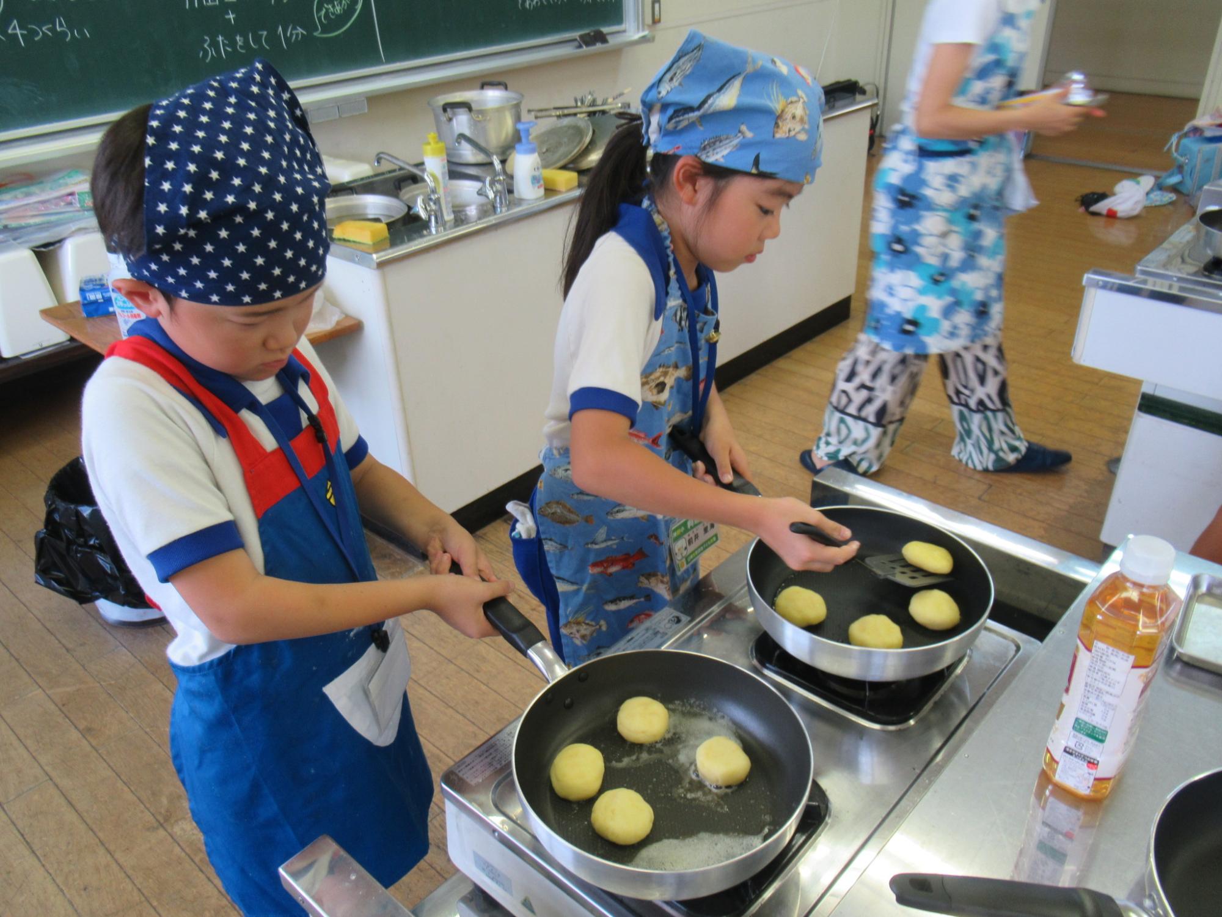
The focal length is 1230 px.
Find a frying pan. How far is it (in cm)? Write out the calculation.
Position in the image: (660, 770)
Edge pixels: (484, 611), (792, 834)
Span in the image = sqrt((792 - 484)^2 + (834 - 611)^2) = 380 px
True span ≈ 36.4 cm
Distance from the camera = focal length * true span / span in the image = 1230 * 36.4 / 380 = 117.8 cm
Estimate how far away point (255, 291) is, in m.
1.212
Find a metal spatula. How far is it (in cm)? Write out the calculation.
Position in the image: (877, 561)
Edge pixels: (789, 524), (948, 581)
Span in the image = sqrt((948 - 789)^2 + (581 - 524)^2) = 169 px
True span ≈ 18.7 cm
Distance from the camera = focal length * true span / span in the image = 1230 * 18.7 / 169 = 136.1 cm
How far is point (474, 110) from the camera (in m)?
2.747
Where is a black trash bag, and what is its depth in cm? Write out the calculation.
Position in the image: (80, 545)
Edge pixels: (52, 477), (116, 604)
Span in the image = sqrt((116 - 52)^2 + (604 - 477)^2) = 142 px
True span ≈ 27.4 cm
Distance from the camera = focal length * true span / span in the image = 1230 * 27.4 / 142 = 237.3 cm
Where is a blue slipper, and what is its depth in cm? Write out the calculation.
Position in the image: (1039, 458)
Edge pixels: (995, 468), (1070, 455)
Span in the image = sqrt((1070 - 995)^2 + (468 - 455)^2) = 76 px
True span ≈ 18.5 cm
Distance from the camera = focal length * true span / span in the image = 1230 * 18.5 / 76 = 299.4 cm
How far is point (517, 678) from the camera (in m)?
2.347
